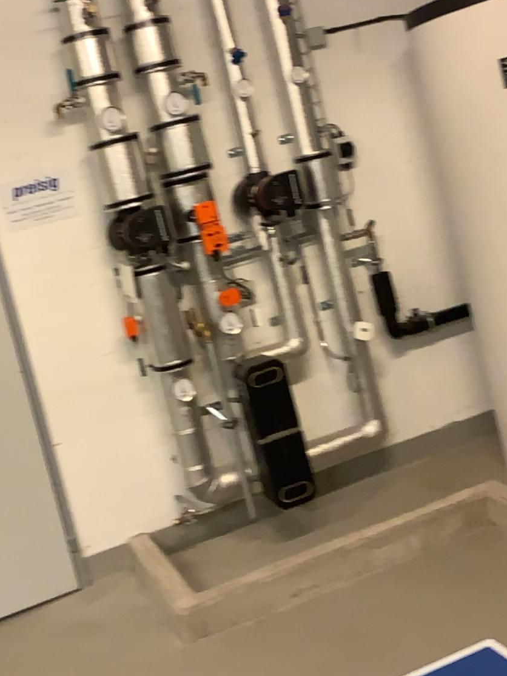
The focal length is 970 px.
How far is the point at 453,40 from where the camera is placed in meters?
3.60

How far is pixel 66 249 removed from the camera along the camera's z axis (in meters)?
3.96

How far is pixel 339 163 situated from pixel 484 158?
0.83 m

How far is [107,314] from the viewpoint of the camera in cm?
405

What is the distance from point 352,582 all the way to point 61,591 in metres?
1.24

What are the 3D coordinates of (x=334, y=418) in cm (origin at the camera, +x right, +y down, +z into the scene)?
(37, 36, 448)

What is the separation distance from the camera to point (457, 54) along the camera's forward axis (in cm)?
359

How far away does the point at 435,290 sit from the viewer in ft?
15.2

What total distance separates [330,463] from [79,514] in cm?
118

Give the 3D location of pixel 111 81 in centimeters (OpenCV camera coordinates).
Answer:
(-57, -104, 384)

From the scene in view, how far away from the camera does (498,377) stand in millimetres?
4129

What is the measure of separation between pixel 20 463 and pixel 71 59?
1.66 m

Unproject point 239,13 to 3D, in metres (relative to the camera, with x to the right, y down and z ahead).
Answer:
(-0.06, -1.40, 4.10)

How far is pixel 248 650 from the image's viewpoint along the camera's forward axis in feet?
10.9

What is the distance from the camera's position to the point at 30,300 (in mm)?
3915

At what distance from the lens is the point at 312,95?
4.28 m

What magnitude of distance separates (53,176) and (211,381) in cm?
110
